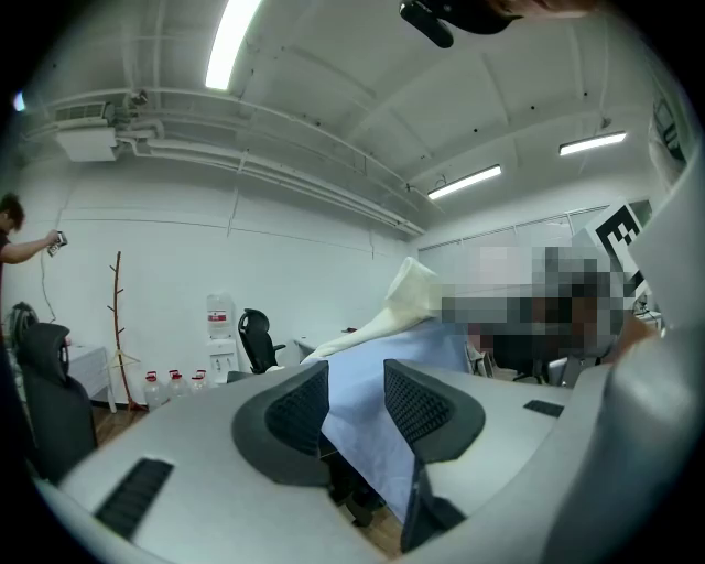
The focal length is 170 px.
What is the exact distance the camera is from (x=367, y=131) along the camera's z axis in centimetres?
202.7

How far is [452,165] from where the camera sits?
2450 mm

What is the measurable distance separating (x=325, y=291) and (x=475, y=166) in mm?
3557

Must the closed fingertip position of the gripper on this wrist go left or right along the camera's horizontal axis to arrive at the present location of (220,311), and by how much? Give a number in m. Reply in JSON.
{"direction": "left", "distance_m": 1.328}

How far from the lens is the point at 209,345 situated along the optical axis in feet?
3.928

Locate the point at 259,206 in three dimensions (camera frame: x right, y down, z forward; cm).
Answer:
(-121.9, -95.5, 188.5)

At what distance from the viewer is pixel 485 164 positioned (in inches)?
87.79

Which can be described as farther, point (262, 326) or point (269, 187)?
point (269, 187)

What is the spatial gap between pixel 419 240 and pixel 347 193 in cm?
232.2

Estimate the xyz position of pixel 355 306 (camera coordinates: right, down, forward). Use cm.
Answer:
(3.0, 44.0, 268.4)

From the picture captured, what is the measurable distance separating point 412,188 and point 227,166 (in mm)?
2426

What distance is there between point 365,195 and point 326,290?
6.435ft

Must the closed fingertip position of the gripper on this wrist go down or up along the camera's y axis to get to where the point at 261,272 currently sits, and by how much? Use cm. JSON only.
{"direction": "up", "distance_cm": 14.1}

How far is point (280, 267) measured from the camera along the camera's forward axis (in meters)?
2.001

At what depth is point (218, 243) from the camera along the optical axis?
154.1 cm

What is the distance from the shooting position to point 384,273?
10.647 feet

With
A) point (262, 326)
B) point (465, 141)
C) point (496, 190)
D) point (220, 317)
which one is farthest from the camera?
point (496, 190)

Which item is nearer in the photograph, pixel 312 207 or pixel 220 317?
pixel 220 317

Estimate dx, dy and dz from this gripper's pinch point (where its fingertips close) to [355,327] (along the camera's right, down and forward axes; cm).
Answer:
(2.2, 72.5, 252.4)

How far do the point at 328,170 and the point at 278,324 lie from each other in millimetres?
2553

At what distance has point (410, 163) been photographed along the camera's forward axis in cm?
266.0

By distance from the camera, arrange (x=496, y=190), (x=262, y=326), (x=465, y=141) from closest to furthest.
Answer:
(x=262, y=326), (x=465, y=141), (x=496, y=190)

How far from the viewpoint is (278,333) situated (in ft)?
6.146

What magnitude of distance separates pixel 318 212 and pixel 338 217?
1.242 feet

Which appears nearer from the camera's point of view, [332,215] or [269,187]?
[269,187]

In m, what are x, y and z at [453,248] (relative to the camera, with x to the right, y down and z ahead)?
(2.081, -0.659, 3.127)

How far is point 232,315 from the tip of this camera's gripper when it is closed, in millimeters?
2003
